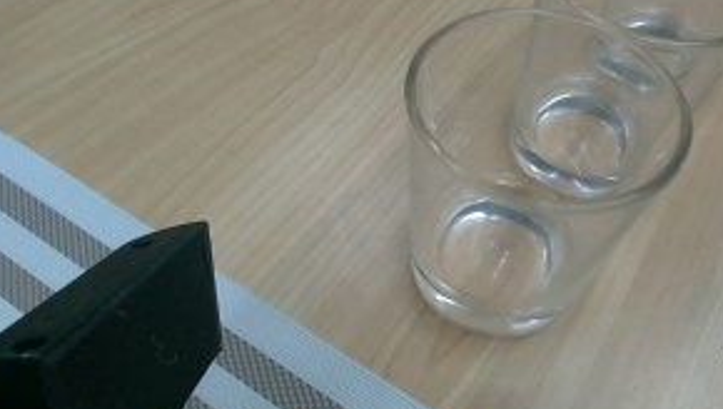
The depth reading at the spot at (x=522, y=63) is 17.8 centimetres.
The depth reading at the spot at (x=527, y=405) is 17.2 centimetres.
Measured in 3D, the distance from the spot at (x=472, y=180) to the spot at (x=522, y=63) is 7.4 centimetres.
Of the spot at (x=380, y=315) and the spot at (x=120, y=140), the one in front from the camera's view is the spot at (x=380, y=315).
